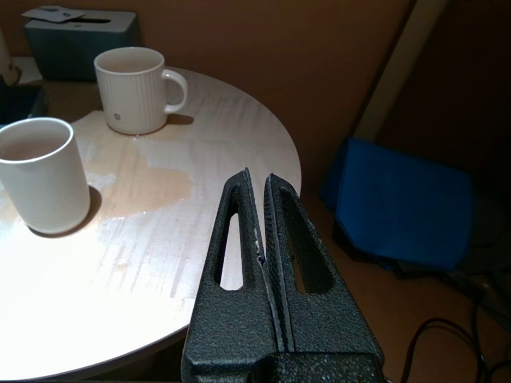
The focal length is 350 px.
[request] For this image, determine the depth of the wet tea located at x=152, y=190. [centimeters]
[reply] around 42.1 centimeters
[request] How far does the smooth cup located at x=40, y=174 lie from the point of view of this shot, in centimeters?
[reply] around 30.4 centimeters
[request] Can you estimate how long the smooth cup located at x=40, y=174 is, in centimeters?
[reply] around 11.6 centimeters
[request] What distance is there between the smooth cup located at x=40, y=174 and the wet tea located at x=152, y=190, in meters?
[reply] around 0.137 meters
